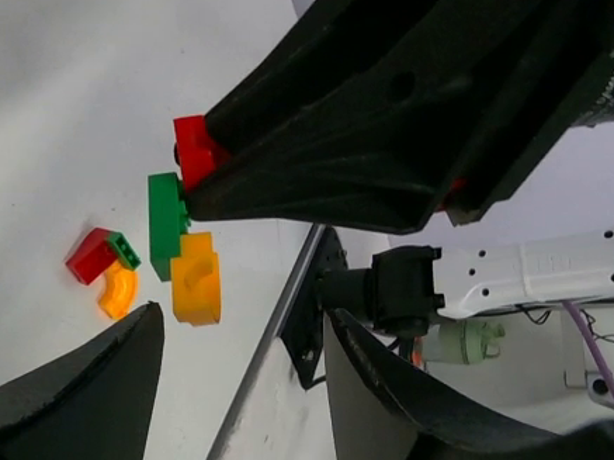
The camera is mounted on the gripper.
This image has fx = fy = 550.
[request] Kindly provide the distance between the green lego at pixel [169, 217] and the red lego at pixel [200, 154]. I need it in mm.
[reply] Estimated: 22 millimeters.
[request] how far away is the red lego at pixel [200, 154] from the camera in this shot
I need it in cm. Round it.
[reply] The camera is 17 centimeters from the red lego at pixel [200, 154].
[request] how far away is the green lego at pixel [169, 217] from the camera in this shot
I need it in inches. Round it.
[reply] That's 7 inches.
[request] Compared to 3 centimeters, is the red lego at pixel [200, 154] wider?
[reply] Nope
